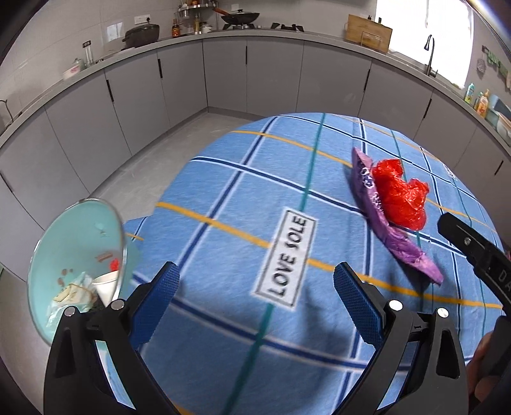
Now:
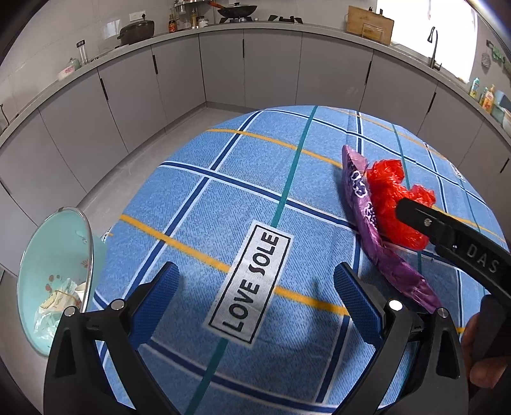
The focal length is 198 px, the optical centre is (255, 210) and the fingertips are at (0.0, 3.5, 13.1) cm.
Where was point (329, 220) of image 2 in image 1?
[344, 207]
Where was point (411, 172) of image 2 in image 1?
[408, 171]
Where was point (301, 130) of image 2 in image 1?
[314, 134]
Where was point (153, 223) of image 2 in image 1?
[196, 208]
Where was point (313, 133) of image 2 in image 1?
[324, 137]
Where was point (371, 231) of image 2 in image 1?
[379, 214]
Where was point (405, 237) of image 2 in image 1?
[406, 218]
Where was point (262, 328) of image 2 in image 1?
[301, 293]
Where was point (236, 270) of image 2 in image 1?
[275, 246]
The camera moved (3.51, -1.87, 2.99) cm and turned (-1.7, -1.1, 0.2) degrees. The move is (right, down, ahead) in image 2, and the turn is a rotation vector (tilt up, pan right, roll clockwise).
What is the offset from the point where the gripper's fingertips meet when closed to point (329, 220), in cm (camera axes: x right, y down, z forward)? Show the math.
Match in image 1: (344, 207)
Lens distortion: too large to triangulate
Depth by eye ≈ 17.3 cm
Right of the camera ≈ 6.8 cm
Down from the camera ≈ 0.9 cm
Offset = (right, down, depth) - fingertips = (6.8, 0.9, 17.3) - (0.0, 3.5, 13.1) = (6.8, -2.6, 4.2) cm
Is that point where the fingertips would close? no
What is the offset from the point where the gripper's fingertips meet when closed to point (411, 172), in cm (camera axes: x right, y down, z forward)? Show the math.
Match in image 1: (408, 171)
Lens distortion: too large to triangulate
Depth by eye ≈ 21.4 cm
Right of the camera ≈ 22.4 cm
Down from the camera ≈ -5.4 cm
Offset = (right, down, depth) - fingertips = (22.4, -5.4, 21.4) - (0.0, 3.5, 13.1) = (22.4, -8.9, 8.3) cm
Is that point where the fingertips would close? no
